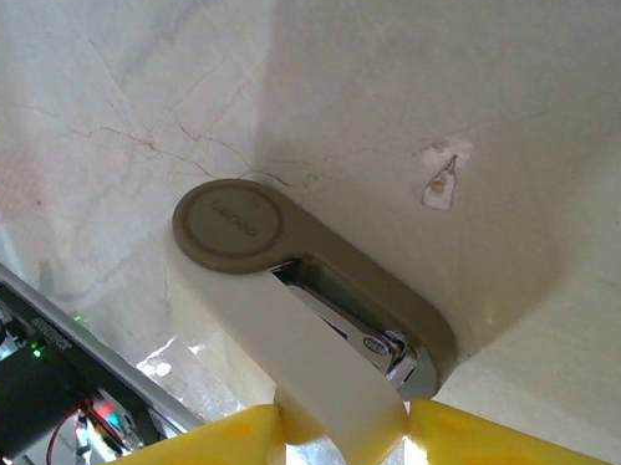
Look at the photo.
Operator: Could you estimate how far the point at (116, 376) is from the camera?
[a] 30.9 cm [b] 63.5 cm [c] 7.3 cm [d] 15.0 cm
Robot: a
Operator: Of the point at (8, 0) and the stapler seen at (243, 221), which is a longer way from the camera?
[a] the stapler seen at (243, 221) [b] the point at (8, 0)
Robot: b
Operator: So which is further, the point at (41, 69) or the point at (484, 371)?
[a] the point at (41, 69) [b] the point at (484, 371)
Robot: a
